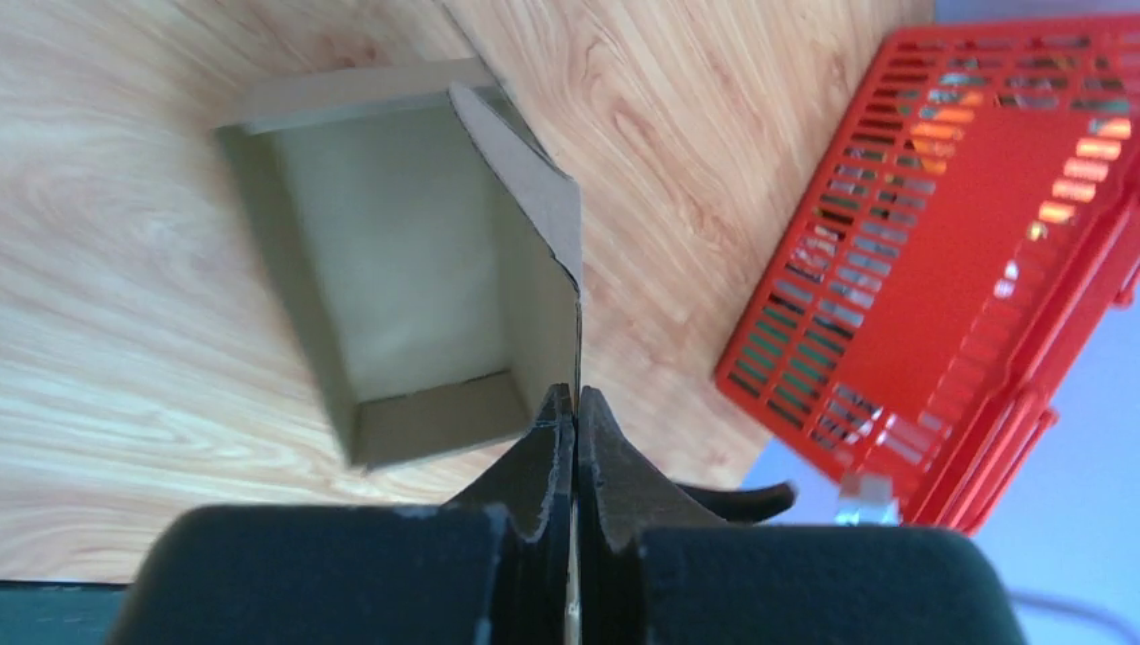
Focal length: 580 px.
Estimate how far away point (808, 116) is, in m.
0.51
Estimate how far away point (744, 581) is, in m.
0.03
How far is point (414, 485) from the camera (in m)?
0.39
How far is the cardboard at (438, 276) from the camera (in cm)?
29.0
